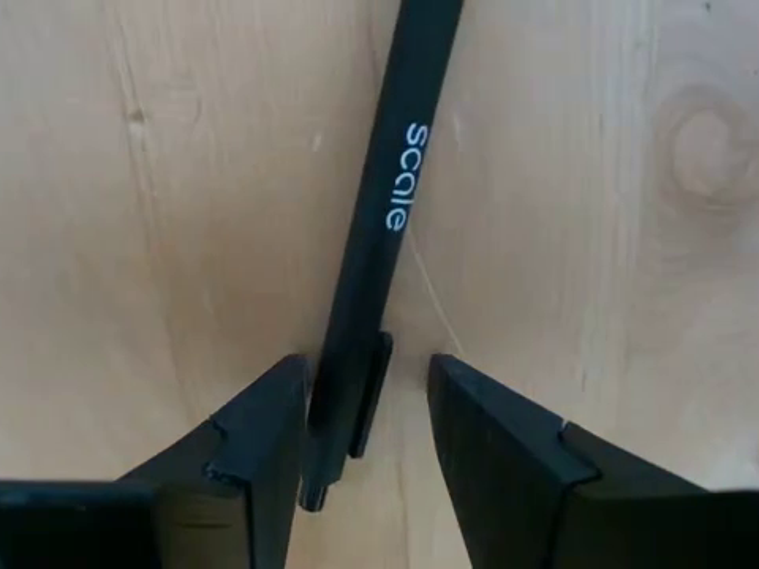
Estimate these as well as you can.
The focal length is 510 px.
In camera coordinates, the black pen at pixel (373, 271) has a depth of 9 cm.
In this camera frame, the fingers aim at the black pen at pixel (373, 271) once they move up.
